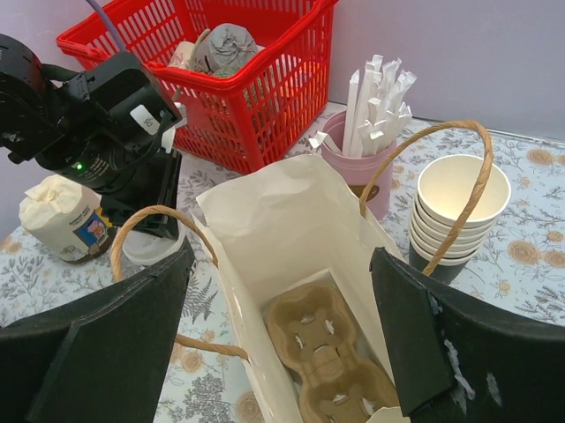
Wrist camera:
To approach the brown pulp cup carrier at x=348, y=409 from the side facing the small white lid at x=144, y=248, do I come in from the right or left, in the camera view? left
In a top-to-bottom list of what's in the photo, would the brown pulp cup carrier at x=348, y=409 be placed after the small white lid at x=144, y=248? yes
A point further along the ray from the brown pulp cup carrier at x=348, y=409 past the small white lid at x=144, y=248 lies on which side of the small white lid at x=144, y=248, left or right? left
